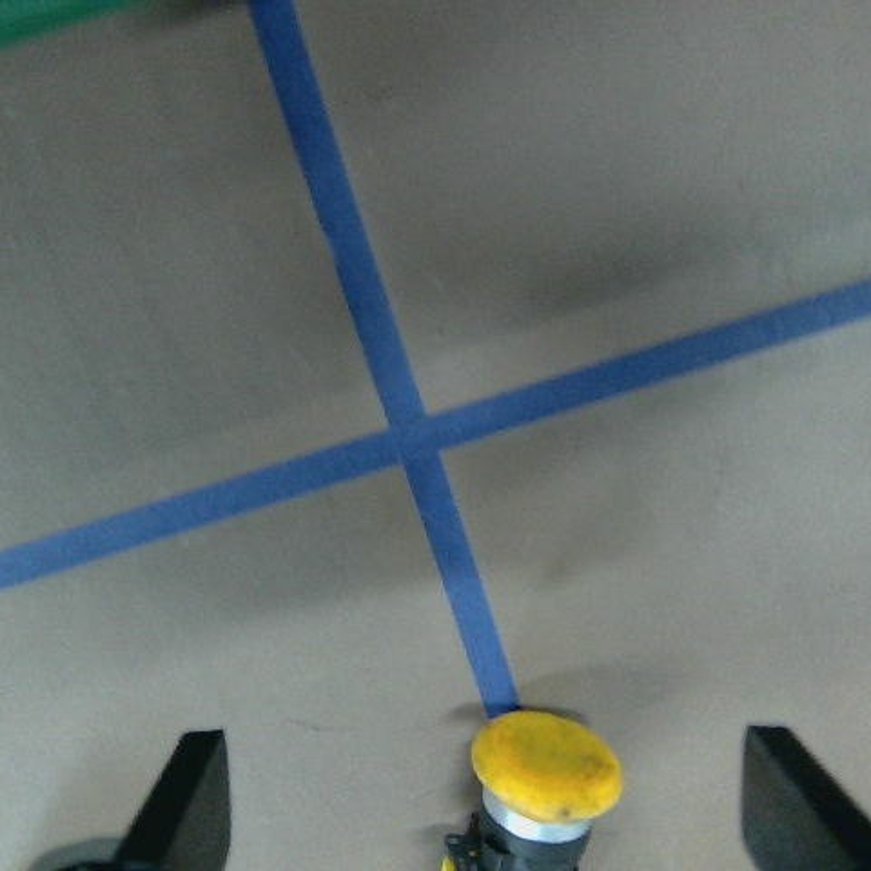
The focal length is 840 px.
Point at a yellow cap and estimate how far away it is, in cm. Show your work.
Position in the image: (539, 761)
Edge pixels: (479, 733), (615, 801)
Span in pixels = √((615 − 479)² + (801 − 733)²) = 152 px
Physical span ≈ 3.7 cm
Depth = focal length × physical span ÷ span in pixels = 840 × 3.7 ÷ 152 = 20.4 cm
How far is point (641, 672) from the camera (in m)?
0.23
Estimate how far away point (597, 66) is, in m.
0.19
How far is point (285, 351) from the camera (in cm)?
20.2
